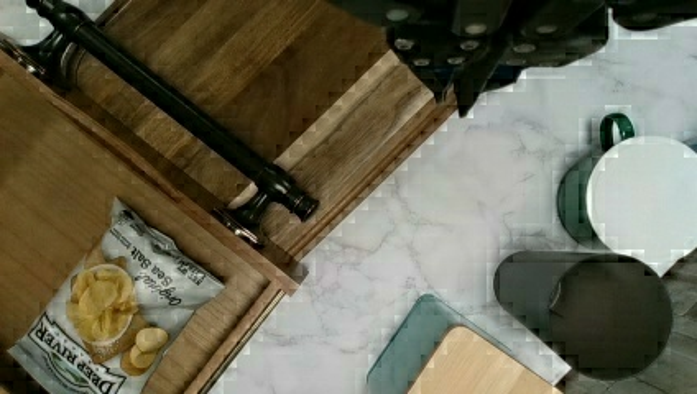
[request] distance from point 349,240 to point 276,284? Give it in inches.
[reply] ~5.2 inches
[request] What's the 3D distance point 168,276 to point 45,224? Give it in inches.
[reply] ~5.7 inches
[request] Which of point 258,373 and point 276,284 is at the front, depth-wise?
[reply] point 276,284
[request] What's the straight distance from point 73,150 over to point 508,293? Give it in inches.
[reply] ~17.0 inches
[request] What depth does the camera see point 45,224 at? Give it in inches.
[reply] ~18.9 inches
